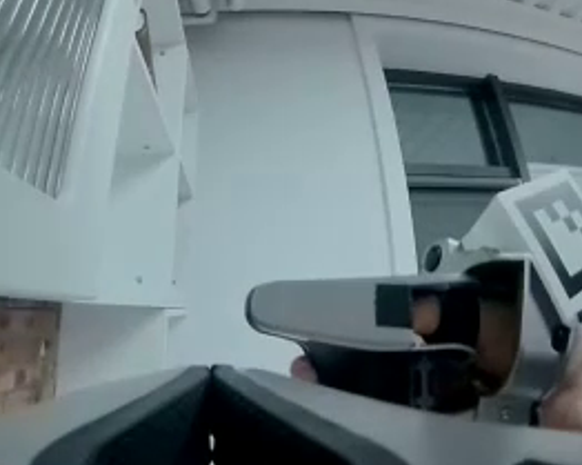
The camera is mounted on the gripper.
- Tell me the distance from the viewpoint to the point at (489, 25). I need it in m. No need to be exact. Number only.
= 1.7
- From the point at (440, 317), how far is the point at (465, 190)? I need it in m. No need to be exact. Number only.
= 1.9
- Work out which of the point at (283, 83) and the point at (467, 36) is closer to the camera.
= point at (283, 83)
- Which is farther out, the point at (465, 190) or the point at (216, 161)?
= point at (465, 190)
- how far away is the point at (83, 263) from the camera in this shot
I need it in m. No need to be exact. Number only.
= 0.2
